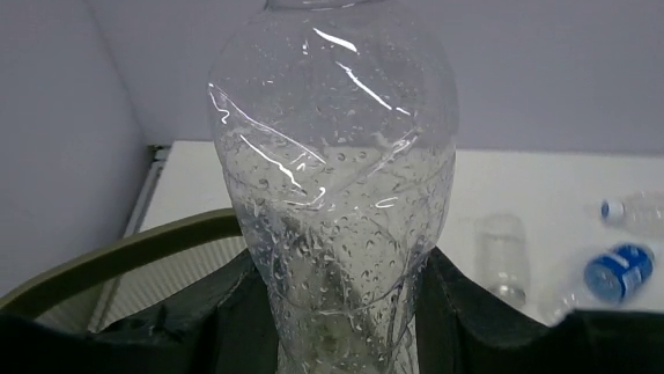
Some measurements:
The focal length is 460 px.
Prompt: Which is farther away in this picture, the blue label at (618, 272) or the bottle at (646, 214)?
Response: The bottle.

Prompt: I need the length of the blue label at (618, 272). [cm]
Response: Roughly 9.2cm.

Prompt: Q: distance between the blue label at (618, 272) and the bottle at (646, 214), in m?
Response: Roughly 0.181m.

